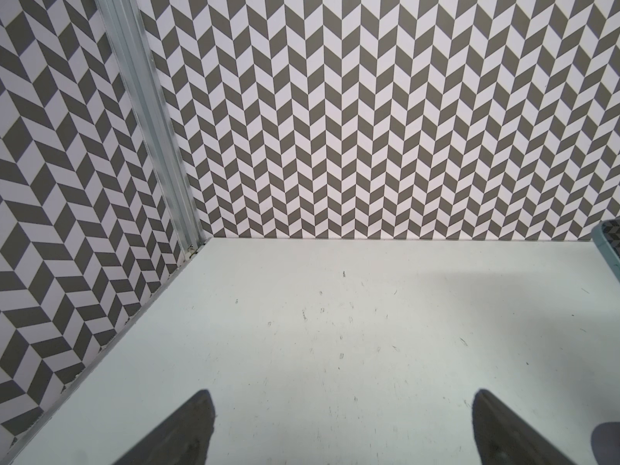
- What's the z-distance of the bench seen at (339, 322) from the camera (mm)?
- approximately 301 millimeters
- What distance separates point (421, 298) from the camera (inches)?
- approximately 12.8 inches
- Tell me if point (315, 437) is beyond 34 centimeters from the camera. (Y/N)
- N
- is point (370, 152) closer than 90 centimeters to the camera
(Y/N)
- Y
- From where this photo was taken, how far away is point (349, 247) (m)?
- approximately 0.447 meters
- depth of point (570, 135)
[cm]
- approximately 38.5 centimeters
